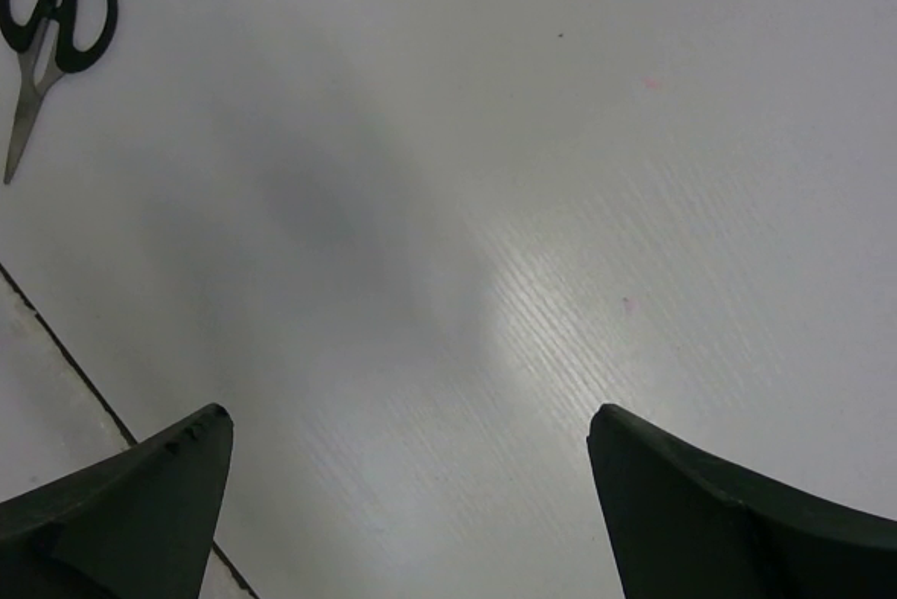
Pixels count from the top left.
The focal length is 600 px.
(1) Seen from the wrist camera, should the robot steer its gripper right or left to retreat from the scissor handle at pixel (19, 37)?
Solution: right
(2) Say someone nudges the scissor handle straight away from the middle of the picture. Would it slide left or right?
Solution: left
